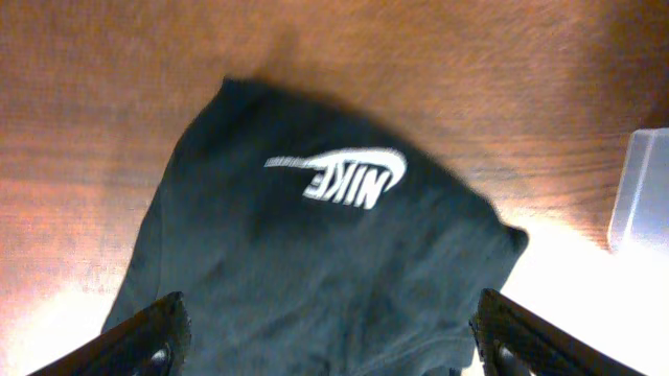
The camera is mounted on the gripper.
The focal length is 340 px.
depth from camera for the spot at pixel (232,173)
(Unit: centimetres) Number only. 14.3
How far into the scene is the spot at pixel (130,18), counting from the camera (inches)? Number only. 5.4
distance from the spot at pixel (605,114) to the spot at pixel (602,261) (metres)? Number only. 0.077
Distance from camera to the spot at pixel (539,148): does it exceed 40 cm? no
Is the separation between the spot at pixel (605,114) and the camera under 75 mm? no
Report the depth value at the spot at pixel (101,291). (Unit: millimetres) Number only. 164
